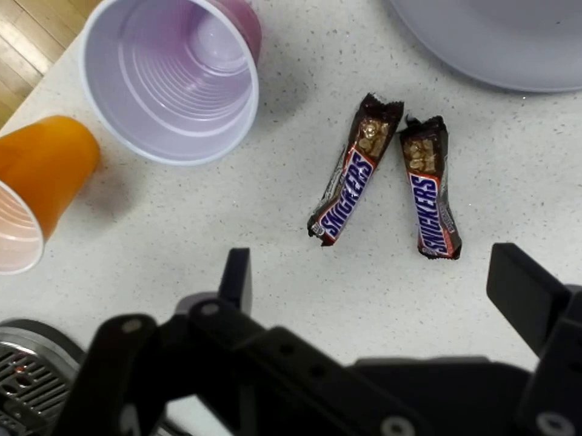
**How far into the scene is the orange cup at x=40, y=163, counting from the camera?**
31.1 cm, roughly.

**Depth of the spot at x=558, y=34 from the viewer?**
Looks like 29.3 cm.

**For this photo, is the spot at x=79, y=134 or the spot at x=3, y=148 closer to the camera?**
The spot at x=3, y=148 is in front.

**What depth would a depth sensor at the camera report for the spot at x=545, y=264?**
It's 40.2 cm away.

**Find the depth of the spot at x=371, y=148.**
About 32.9 cm.

